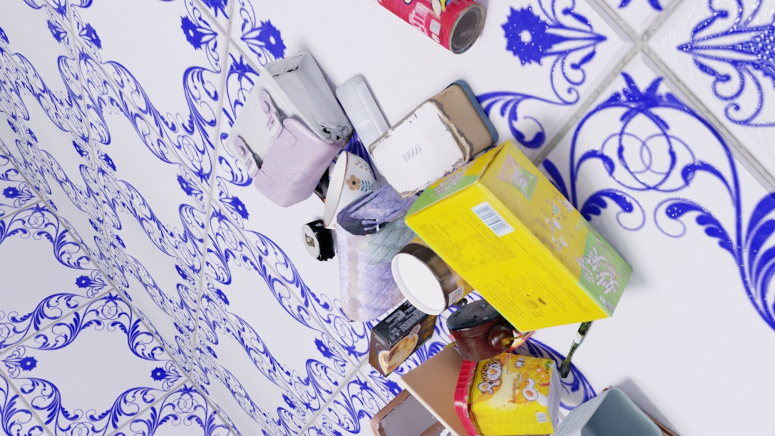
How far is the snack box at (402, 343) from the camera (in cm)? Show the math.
Edges: (376, 370), (435, 315)
Actual span ≈ 12.7 cm
Span in pixels = sqrt((435 - 376)^2 + (370 - 315)^2) = 81 px
Focal length ≈ 650 px
Depth = focal length * actual span / span in pixels = 650 * 12.7 / 81 = 101.9 cm
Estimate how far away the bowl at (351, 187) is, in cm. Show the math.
Edges: (322, 219), (372, 172)
Actual span ≈ 9.9 cm
Span in pixels = sqrt((372 - 322)^2 + (219 - 172)^2) = 69 px
Depth = focal length * actual span / span in pixels = 650 * 9.9 / 69 = 93.3 cm
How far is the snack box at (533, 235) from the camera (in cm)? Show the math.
Edges: (454, 171), (601, 319)
Actual span ≈ 23.2 cm
Span in pixels = sqrt((601 - 454)^2 + (319 - 171)^2) = 209 px
Depth = focal length * actual span / span in pixels = 650 * 23.2 / 209 = 72.2 cm
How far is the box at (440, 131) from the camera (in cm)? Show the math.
Edges: (380, 174), (482, 107)
Actual span ≈ 14.5 cm
Span in pixels = sqrt((482 - 380)^2 + (174 - 107)^2) = 122 px
Depth = focal length * actual span / span in pixels = 650 * 14.5 / 122 = 77.3 cm
